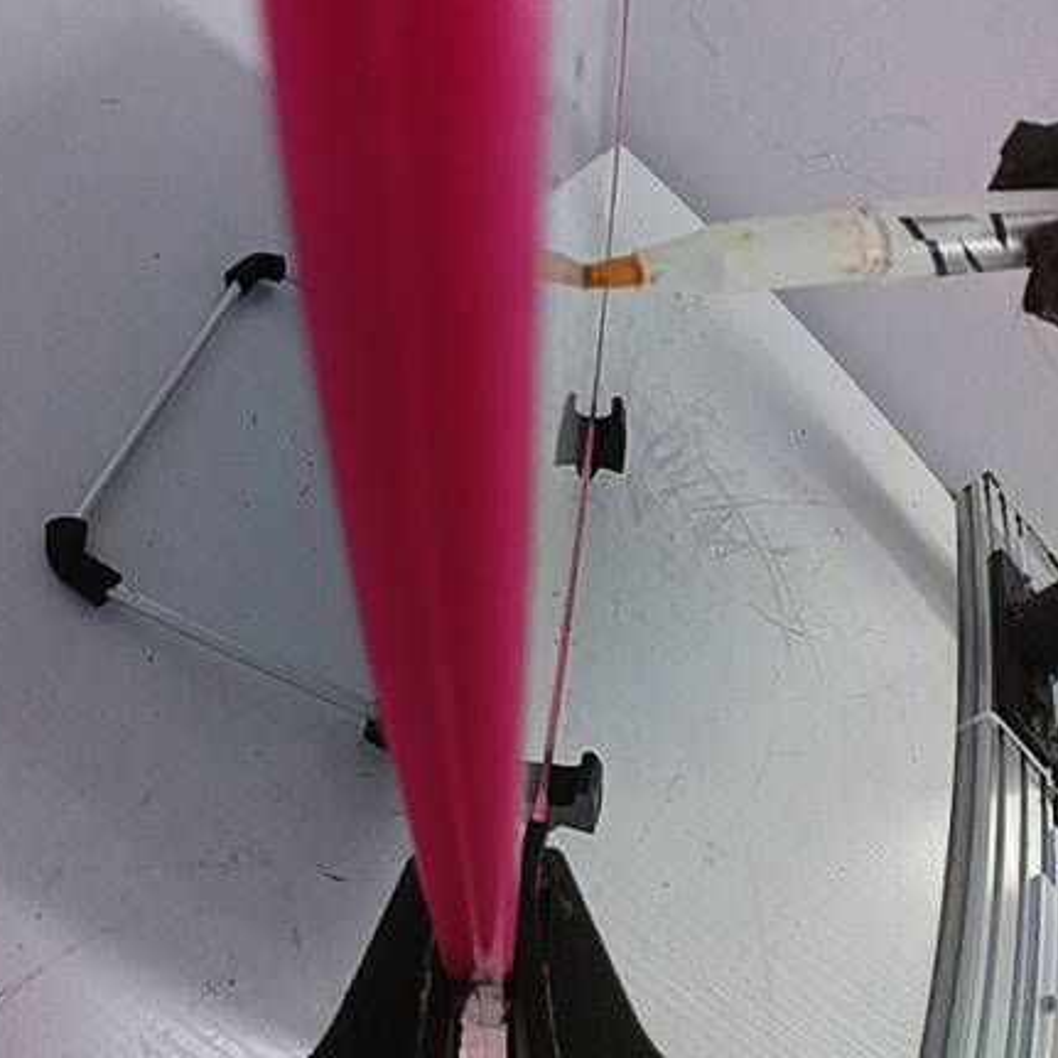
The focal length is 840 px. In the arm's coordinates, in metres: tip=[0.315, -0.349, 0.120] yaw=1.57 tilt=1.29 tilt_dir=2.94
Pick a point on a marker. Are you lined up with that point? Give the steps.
Marker: pixel (909, 236)
Going straight down, the gripper lands at: (218, 970)
Error right in the picture ≈ 0.011 m
Error up in the picture ≈ 0.054 m
Picture right, in the arm's axes = (cos(yaw), sin(yaw)) = (cos(1.57), sin(1.57)) = (0.001, 1.000)
Picture up, in the arm's axes = (-sin(yaw), cos(yaw)) = (-1.000, 0.001)
Move = error right × picture right + error up × picture up = 0.011 × (0.001, 1.000) + 0.054 × (-1.000, 0.001) = (-0.054, 0.011) m
Goal = tip + move = (0.315, -0.349) + (-0.054, 0.011) = (0.261, -0.338) m
Distance to move = √((-0.054)² + 0.011²) = 0.055 m
Lined up (within 0.02 m)? 0.055 ≥ 0.02, so no
